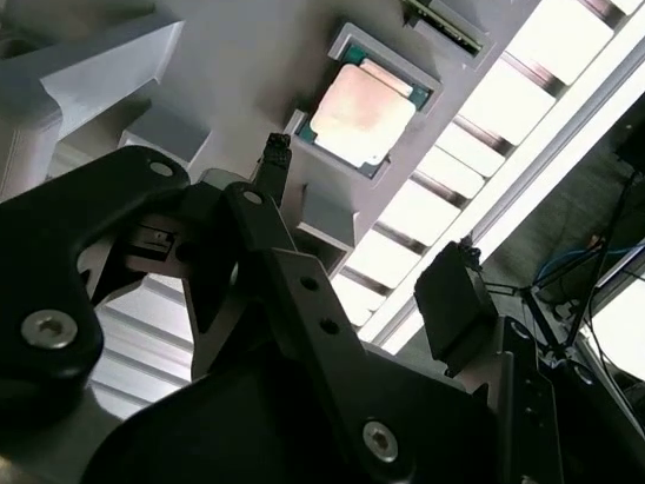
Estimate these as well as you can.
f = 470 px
Question: Less than 5 centimeters from the camera: is that where the spot at pixel (419, 416) is? True or false?
Answer: False

Question: From the camera, how far is the spot at pixel (292, 286)? Roughly is fine.
Answer: The spot at pixel (292, 286) sits about 8 centimeters away.

Question: is the spot at pixel (264, 346) further away than 15 centimeters from cam
True or false?
Answer: False

Question: Of the spot at pixel (223, 145) and the spot at pixel (42, 245), which is a longer way from the camera?
Answer: It would be the spot at pixel (223, 145).

Question: Camera-to-spot at pixel (205, 58) range? Roughly is fine.
Answer: The spot at pixel (205, 58) sits about 23 centimeters away.

Question: Find the depth of the spot at pixel (636, 25). Roughly is fine.
Answer: Depth: 23 centimeters.

Question: Quick check: how far is the spot at pixel (264, 346) from the spot at pixel (419, 416)? Roughly is fine.
Answer: 3 centimeters

Question: Determine the distance from the spot at pixel (636, 25) to the spot at pixel (223, 145). Roughly is fine.
Answer: Roughly 22 centimeters in a straight line.

